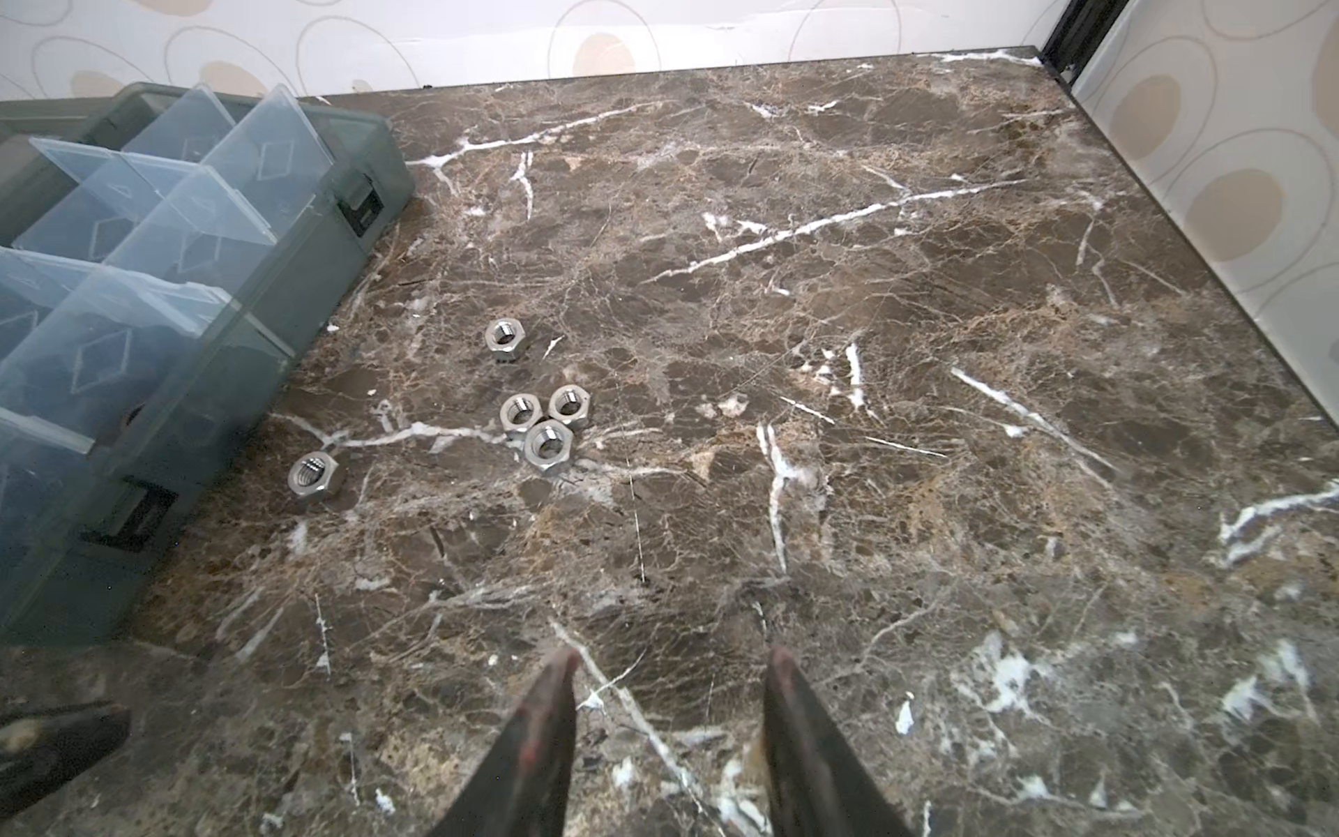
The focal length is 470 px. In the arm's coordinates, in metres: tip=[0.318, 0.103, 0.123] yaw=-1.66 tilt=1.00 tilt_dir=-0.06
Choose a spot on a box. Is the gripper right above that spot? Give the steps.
Box: pixel (210, 377)
Spot straight below the gripper: (681, 698)
Offset right in the picture ≈ -0.223 m
Offset up in the picture ≈ 0.121 m
Picture right, in the arm's axes = (cos(yaw), sin(yaw)) = (cos(-1.66), sin(-1.66)) = (-0.089, -0.996)
Picture up, in the arm's axes = (-sin(yaw), cos(yaw)) = (0.996, -0.089)
Move = offset right * picture right + offset up * picture up = -0.223 * (-0.089, -0.996) + 0.121 * (0.996, -0.089) = (0.140, 0.211) m
Target = tip + move = (0.318, 0.103) + (0.140, 0.211) = (0.458, 0.314) m
Distance to move = sqrt(0.140^2 + 0.211^2) = 0.253 m
Lined up (within 0.02 m)? 0.253 >= 0.02, so no
